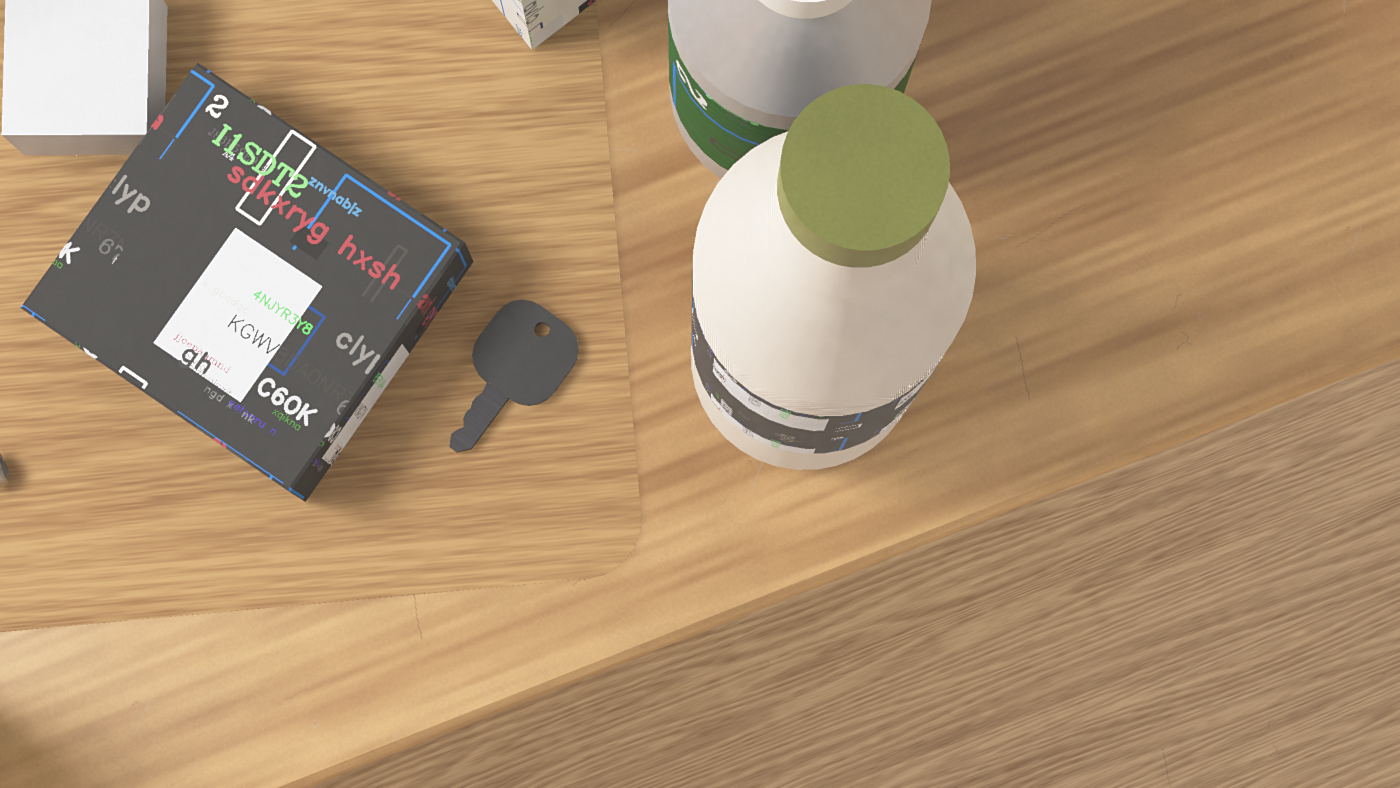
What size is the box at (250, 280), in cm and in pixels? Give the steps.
Physical size ≈ 8.7 cm
Edge pixels: (109, 184), (392, 377)
Apparent size = √((392 − 109)² + (377 − 184)²) = 343 px
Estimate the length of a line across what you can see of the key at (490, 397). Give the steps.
Physical size ≈ 4.4 cm
Edge pixels: (452, 449), (553, 315)
Apparent size = √((553 − 452)² + (449 − 315)²) = 168 px
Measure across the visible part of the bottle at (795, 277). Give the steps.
Physical size ≈ 5.9 cm
Edge pixels: (692, 277), (975, 277)
Apparent size = 975 − 692 = 283 px
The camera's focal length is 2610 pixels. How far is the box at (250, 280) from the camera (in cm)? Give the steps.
Depth = focal length × physical size ÷ apparent size = 2610 × 8.7 ÷ 343 = 66.2 cm
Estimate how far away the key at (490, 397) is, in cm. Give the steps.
Depth = focal length × physical size ÷ apparent size = 2610 × 4.4 ÷ 168 = 68.4 cm
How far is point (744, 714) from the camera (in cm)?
153.1
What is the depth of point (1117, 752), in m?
1.530
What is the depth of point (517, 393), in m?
0.685
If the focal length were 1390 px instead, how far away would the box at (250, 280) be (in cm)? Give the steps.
Depth = focal length × physical size ÷ apparent size = 1390 × 8.7 ÷ 343 = 35.3 cm
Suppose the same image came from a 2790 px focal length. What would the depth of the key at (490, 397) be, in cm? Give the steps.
Depth = focal length × physical size ÷ apparent size = 2790 × 4.4 ÷ 168 = 73.1 cm
